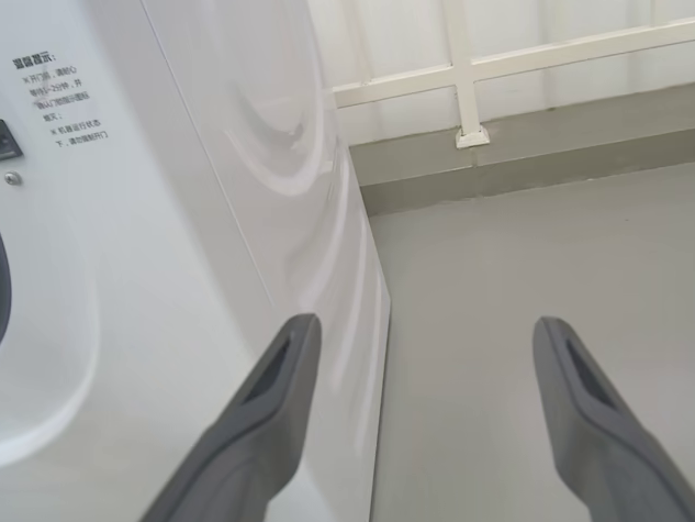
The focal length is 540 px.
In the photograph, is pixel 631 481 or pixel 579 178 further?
pixel 579 178

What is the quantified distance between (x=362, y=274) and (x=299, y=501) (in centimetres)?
28.6

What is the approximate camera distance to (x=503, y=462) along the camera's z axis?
545 millimetres

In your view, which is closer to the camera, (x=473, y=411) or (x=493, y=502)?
(x=493, y=502)

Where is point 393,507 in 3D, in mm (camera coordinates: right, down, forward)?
(46, 242, 542)

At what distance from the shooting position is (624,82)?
1019 mm

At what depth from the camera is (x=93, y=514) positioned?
47.1cm

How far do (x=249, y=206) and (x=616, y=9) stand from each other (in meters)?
0.86

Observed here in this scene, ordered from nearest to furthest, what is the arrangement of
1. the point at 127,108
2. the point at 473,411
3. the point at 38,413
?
the point at 127,108 < the point at 38,413 < the point at 473,411

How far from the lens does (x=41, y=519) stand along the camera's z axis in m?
0.48

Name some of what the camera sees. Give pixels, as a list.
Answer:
- machine (332, 332)

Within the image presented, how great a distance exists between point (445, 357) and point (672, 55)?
77.9cm

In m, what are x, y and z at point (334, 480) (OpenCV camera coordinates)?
(-0.010, 0.178, 0.452)

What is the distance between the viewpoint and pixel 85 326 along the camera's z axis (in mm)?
357

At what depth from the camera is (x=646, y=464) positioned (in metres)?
0.07

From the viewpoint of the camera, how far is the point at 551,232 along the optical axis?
0.84 m

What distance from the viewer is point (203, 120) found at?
320 mm

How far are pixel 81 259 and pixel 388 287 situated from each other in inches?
22.17
